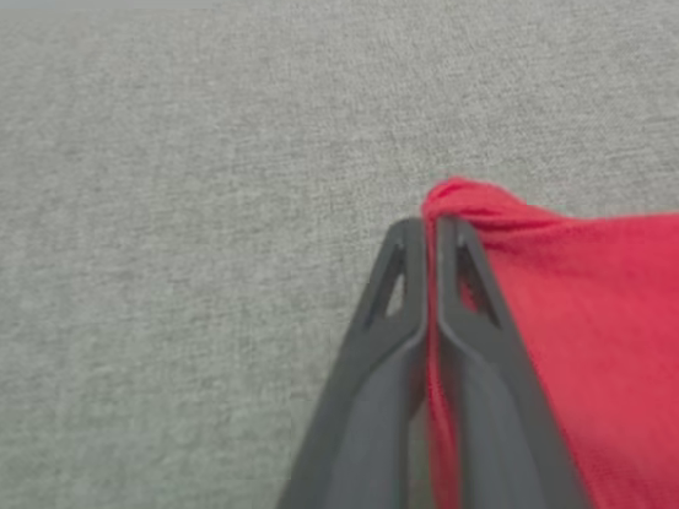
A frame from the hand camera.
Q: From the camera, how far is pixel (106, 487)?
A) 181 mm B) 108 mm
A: B)
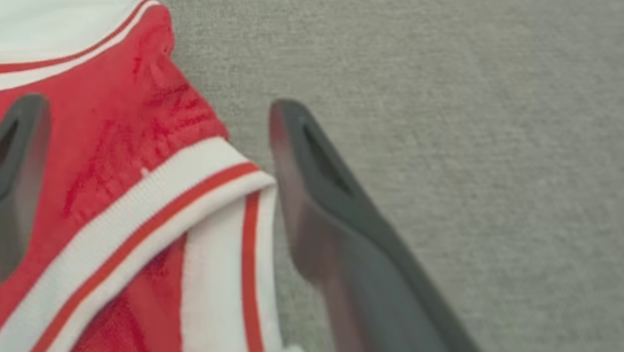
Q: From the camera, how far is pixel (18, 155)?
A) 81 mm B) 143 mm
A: A)
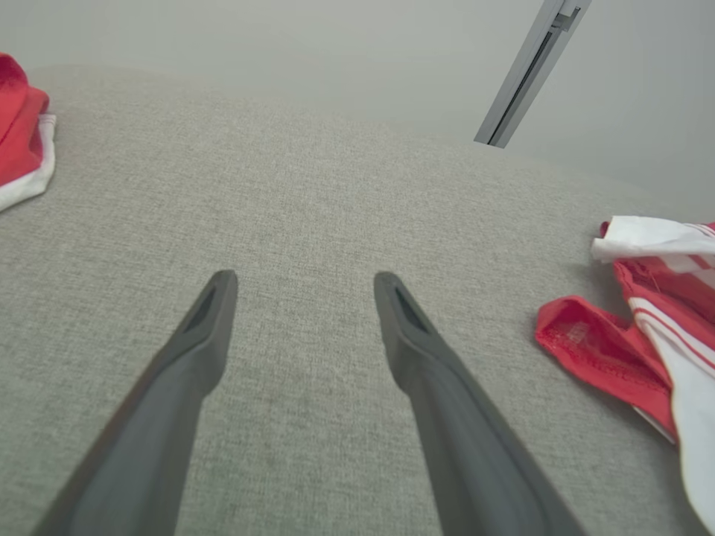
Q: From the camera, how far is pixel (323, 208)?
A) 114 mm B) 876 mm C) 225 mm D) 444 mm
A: C)
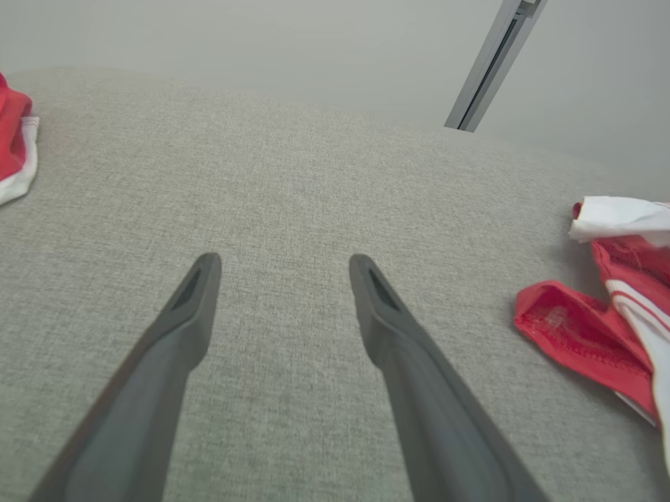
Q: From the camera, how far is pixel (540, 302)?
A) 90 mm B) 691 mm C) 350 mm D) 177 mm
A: D)
